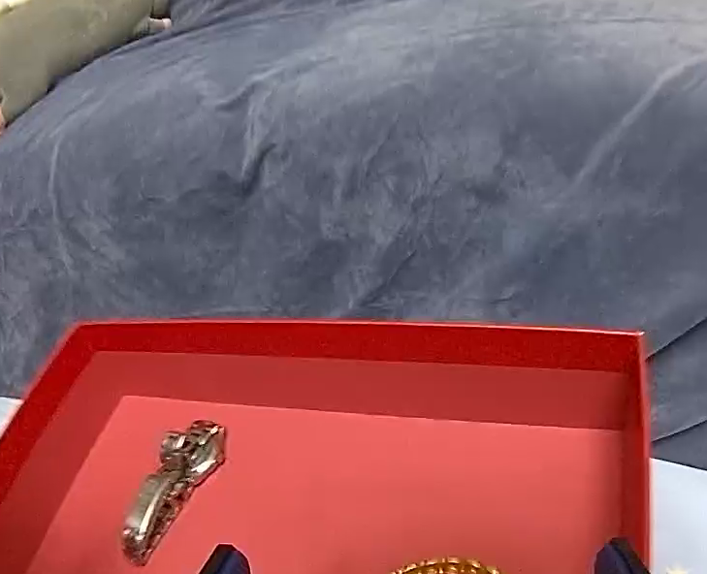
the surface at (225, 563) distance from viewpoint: 10 centimetres
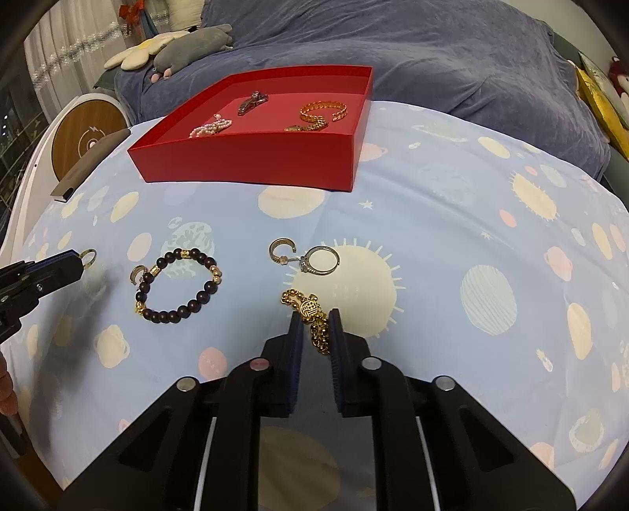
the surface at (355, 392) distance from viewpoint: 7 centimetres
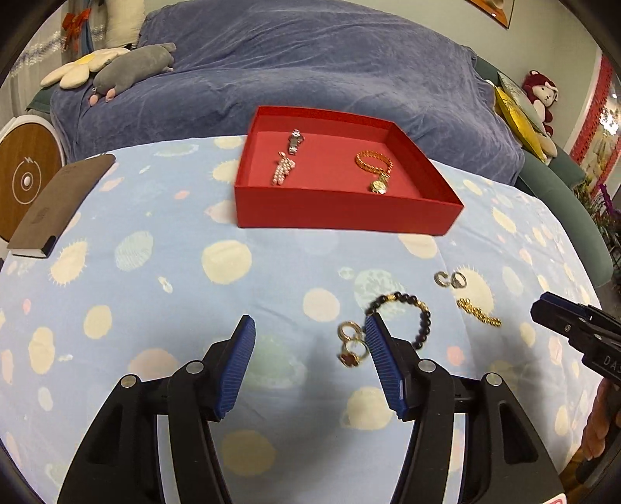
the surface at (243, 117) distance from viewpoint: 66 centimetres
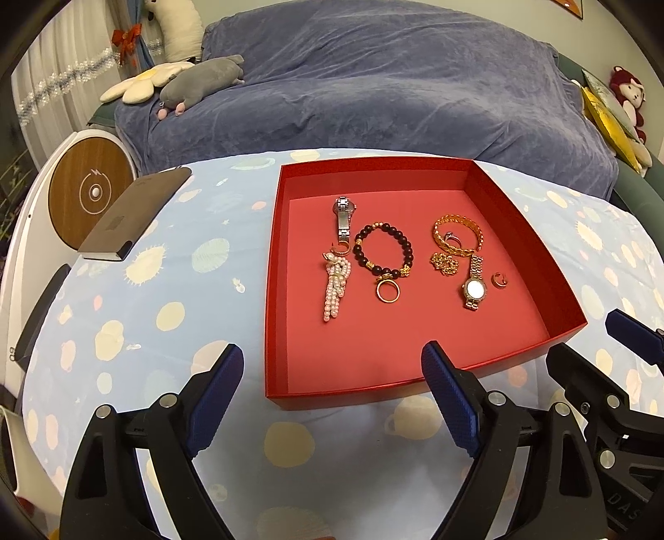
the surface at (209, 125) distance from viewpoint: 72 centimetres
